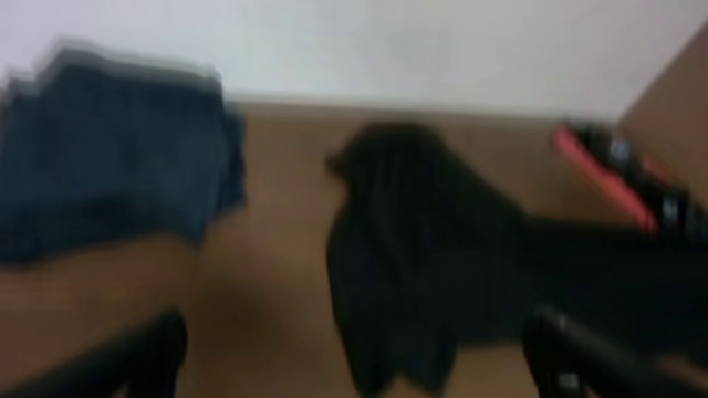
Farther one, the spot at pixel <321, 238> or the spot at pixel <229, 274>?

The spot at pixel <321, 238>

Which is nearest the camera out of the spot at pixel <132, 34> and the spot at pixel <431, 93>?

The spot at pixel <132, 34>

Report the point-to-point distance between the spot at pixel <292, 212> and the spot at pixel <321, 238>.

2.1 in

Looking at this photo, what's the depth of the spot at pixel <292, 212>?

18.6 in

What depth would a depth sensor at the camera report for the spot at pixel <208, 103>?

18.2 in

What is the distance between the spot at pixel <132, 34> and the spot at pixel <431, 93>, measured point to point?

20.1 in

